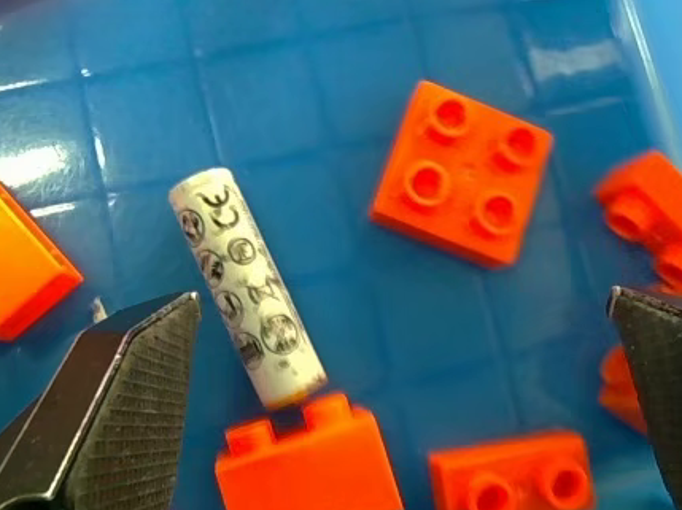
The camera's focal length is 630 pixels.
Estimate depth: the battery located at (x=247, y=286).
12 centimeters

Along the viewing direction, how far away is pixel (x=584, y=491)?
13 centimeters

distance from camera to pixel (x=606, y=272)?
15 centimeters

Compute the depth of pixel (x=261, y=67) in camera coordinates.
14 centimeters

